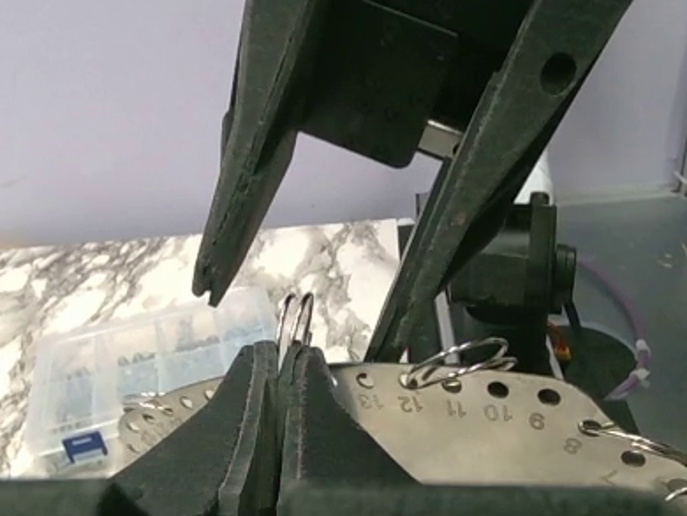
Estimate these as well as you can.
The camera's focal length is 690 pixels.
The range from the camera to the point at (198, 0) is 0.705 meters.
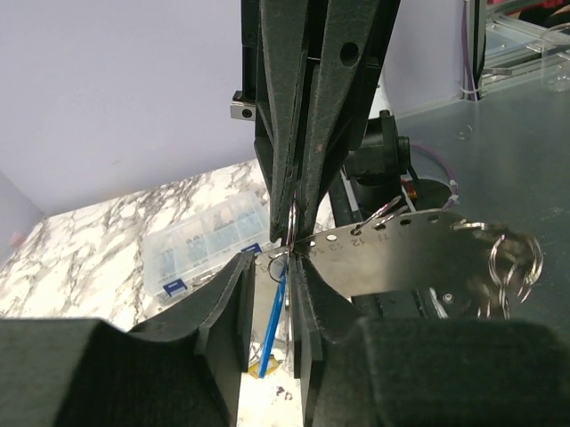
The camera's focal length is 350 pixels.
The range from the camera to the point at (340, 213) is 0.558 meters.
